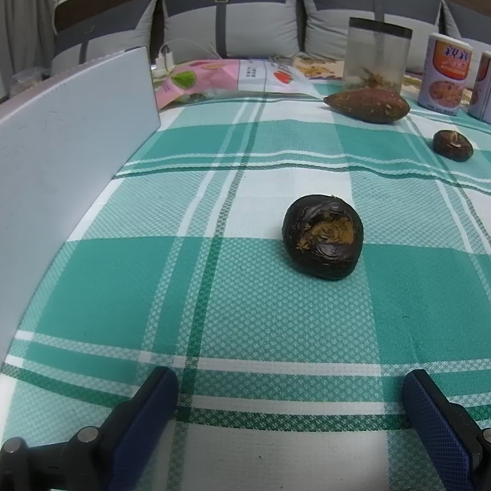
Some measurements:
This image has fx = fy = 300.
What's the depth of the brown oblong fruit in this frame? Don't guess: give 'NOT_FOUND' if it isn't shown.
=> About 262 millimeters.
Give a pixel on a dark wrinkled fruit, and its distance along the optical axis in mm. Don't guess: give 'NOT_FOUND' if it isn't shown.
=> 323,244, 135 millimeters
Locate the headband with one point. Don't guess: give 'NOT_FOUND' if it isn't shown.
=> NOT_FOUND
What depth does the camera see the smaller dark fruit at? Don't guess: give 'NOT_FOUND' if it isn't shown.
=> About 228 millimeters.
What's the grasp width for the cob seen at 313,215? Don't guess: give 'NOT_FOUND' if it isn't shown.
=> NOT_FOUND
